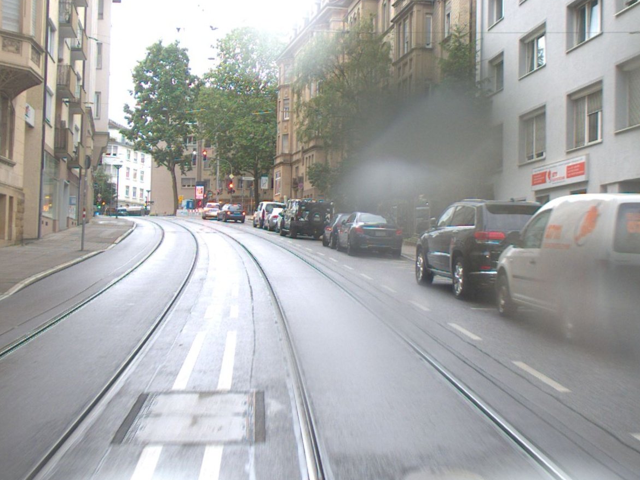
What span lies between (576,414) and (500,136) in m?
31.3

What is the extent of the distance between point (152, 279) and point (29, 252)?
10158 millimetres

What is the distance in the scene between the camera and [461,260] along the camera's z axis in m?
16.1

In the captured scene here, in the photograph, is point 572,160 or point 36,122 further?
point 36,122

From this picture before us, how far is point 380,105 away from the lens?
5412cm

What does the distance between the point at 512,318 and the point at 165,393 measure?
7.03 m

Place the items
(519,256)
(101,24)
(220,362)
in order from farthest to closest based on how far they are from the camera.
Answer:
(101,24) > (519,256) > (220,362)

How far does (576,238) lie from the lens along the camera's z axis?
11.1m

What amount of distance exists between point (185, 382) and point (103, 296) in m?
8.13

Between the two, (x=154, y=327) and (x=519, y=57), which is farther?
(x=519, y=57)

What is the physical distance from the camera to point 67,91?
38.3 m

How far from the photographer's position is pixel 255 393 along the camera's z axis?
310 inches

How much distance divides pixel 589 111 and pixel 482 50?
11.0 meters

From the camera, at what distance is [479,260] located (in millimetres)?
15329

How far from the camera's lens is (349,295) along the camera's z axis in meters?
16.3

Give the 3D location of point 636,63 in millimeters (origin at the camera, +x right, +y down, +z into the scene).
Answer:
(8788, -4662, 24305)

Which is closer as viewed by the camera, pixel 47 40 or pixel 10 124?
pixel 10 124

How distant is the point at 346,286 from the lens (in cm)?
1776

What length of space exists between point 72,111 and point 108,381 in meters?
36.8

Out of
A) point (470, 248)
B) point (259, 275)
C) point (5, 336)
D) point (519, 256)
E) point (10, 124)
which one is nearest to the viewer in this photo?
point (5, 336)

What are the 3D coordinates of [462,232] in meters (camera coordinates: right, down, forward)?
(2.62, -0.13, 16.29)

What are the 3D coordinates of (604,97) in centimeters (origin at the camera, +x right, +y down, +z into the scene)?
(872, -415, 2686)

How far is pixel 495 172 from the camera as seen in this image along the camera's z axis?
3714cm
